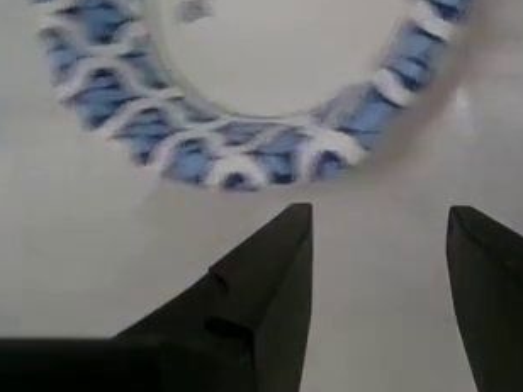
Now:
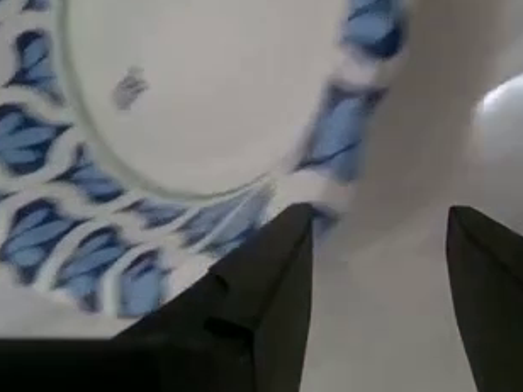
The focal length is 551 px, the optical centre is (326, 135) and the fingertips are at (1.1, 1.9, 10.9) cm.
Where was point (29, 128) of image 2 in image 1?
[108, 8]
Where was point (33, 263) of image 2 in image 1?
[99, 116]
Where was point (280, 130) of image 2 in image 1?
[308, 90]
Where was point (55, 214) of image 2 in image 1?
[119, 84]
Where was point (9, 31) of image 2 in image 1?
out of view
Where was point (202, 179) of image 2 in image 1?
[235, 99]
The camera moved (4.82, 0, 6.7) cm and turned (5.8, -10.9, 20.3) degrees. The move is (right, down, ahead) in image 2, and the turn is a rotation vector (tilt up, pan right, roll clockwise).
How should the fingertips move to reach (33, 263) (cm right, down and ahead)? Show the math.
Match in image 1: (99, 116)
Lens distortion: small
Without the rotation = (99, 116) rotated by (-5.8, 10.9, -20.3) degrees = (227, 229)
Shift in x = 227 - 33 = 194 px
Pixels from centre = 227 - 326 = -99 px
Depth = (focal length * move right - pixels from centre * move ahead) / shift = (551 * 4.82 - (-99) * 6.7) / 194 = (2655.82 - (-663.3)) / 194 = 3319.12 / 194 = 17.1 cm
Right of the camera = (x - centre x) * depth / focal length = (33 - 326) * 17.1 / 551 = -9.1 cm
Down from the camera = (y - centre y) * depth / focal length = (263 - 135) * 17.1 / 551 = 4.0 cm
Offset = (right, down, depth) - fingertips = (-9.1, 4.0, 17.1) - (1.1, 1.9, 10.9) = (-10.2, 2.1, 6.2) cm
Would the fingertips close on that exact spot? no
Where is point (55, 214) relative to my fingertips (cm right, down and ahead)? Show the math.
Match in image 1: (119, 84)
Lens distortion: small
Without the rotation = (119, 84) rotated by (-5.8, 10.9, -20.3) degrees = (235, 193)
Shift in x = 235 - 55 = 180 px
Pixels from centre = 235 - 326 = -91 px
Depth = (focal length * move right - pixels from centre * move ahead) / shift = (551 * 4.82 - (-91) * 6.7) / 180 = (2655.82 - (-609.7)) / 180 = 3265.52 / 180 = 18.1 cm
Right of the camera = (x - centre x) * depth / focal length = (55 - 326) * 18.1 / 551 = -8.9 cm
Down from the camera = (y - centre y) * depth / focal length = (214 - 135) * 18.1 / 551 = 2.6 cm
Offset = (right, down, depth) - fingertips = (-8.9, 2.6, 18.1) - (1.1, 1.9, 10.9) = (-10.0, 0.7, 7.2) cm
Would the fingertips close on that exact spot? no
